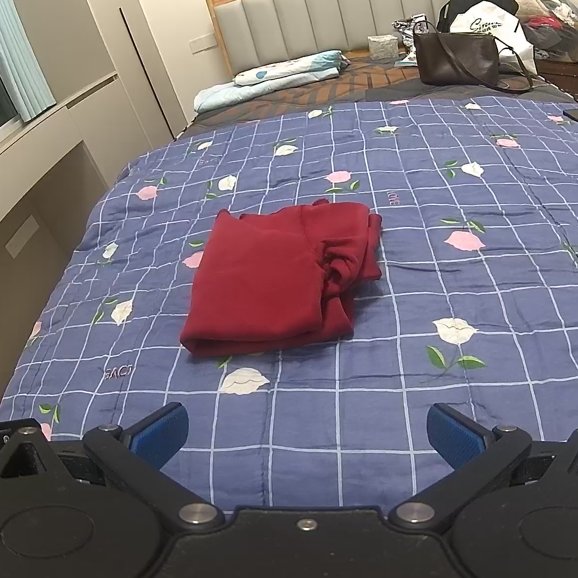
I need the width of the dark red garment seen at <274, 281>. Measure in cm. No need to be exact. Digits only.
24
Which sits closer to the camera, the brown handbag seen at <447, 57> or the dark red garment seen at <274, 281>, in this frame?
dark red garment
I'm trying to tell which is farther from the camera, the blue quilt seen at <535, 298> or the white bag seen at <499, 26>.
white bag
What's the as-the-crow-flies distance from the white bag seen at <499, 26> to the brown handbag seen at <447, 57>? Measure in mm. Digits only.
418
